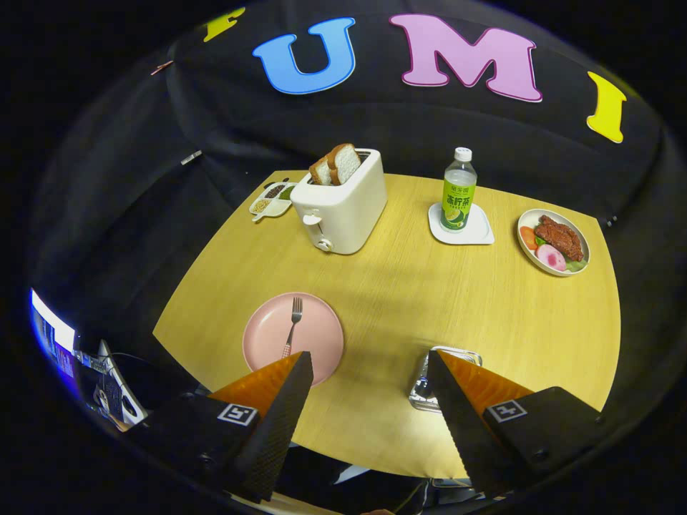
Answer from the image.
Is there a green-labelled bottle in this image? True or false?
True
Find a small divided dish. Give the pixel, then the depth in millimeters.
(271, 201), 697 millimeters
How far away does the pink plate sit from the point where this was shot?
Approx. 389 millimeters
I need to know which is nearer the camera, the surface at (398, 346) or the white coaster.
The surface at (398, 346)
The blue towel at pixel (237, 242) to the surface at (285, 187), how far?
I can't tell, because I don't see any blue towel.
